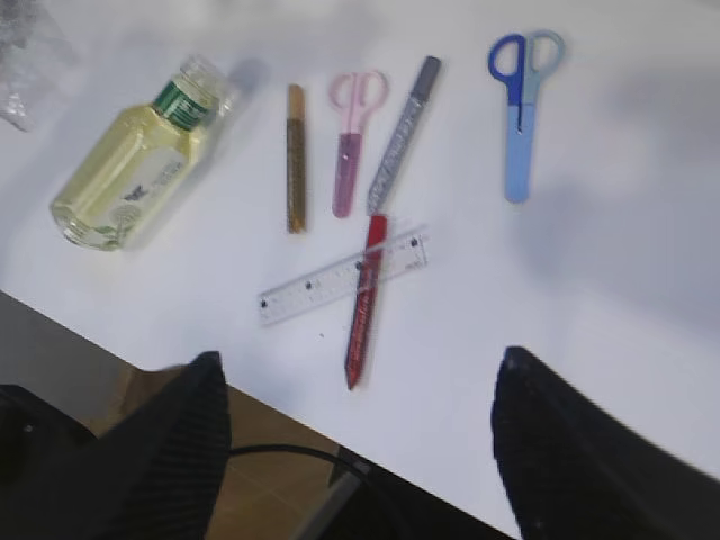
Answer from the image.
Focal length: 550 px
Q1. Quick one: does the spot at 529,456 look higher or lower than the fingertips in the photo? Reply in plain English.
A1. The spot at 529,456 is lower in the photo.

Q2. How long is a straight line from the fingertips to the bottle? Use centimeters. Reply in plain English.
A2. Around 43.5 centimetres to the bottle.

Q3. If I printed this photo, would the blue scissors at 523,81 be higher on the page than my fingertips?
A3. Yes.

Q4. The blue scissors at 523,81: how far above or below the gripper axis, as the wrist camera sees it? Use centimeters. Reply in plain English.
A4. Approximately 1.9 centimetres up.

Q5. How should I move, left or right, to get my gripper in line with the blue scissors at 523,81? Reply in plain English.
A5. That's right.

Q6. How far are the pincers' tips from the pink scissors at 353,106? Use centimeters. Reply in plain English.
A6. I estimate 36.8 centimetres.

